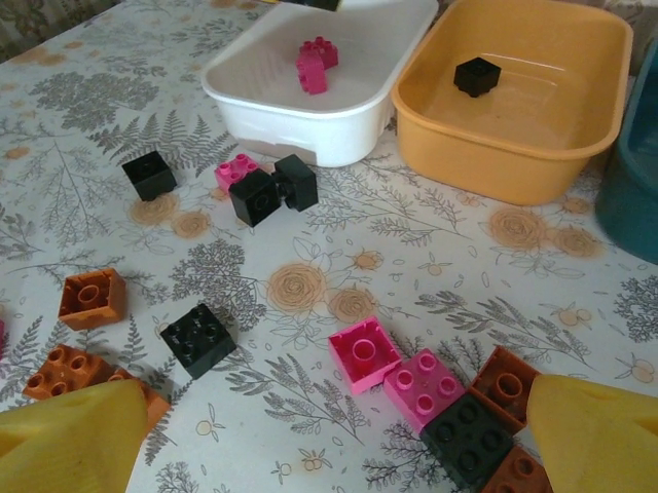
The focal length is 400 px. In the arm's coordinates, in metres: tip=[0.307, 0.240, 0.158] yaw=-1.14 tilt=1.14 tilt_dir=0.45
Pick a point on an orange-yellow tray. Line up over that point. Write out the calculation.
Orange-yellow tray: pixel (494, 154)
Going straight down, the gripper lands: below the picture
Error right in the picture ≈ 0.110 m
Error up in the picture ≈ 0.196 m
Picture right, in the arm's axes = (cos(yaw), sin(yaw)) = (cos(-1.14), sin(-1.14)) = (0.418, -0.909)
Picture up, in the arm's axes = (-sin(yaw), cos(yaw)) = (0.909, 0.418)
Move = error right × picture right + error up × picture up = 0.110 × (0.418, -0.909) + 0.196 × (0.909, 0.418) = (0.224, -0.018) m
New position = tip + move = (0.307, 0.240) + (0.224, -0.018) = (0.531, 0.222) m
Length of the move = √(0.224² + (-0.018)²) = 0.225 m
Lined up already (within 0.02 m)? 0.225 ≥ 0.02, so no
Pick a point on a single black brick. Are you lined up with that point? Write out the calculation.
Single black brick: pixel (478, 75)
Going straight down, the gripper lands: below the picture
Error right in the picture ≈ 0.140 m
Error up in the picture ≈ 0.344 m
Picture right, in the arm's axes = (cos(yaw), sin(yaw)) = (cos(-1.14), sin(-1.14)) = (0.418, -0.909)
Picture up, in the arm's axes = (-sin(yaw), cos(yaw)) = (0.909, 0.418)
Move = error right × picture right + error up × picture up = 0.140 × (0.418, -0.909) + 0.344 × (0.909, 0.418) = (0.371, 0.017) m
New position = tip + move = (0.307, 0.240) + (0.371, 0.017) = (0.678, 0.257) m
Length of the move = √(0.371² + 0.017²) = 0.371 m
Lined up (within 0.02 m)? 0.371 ≥ 0.02, so no
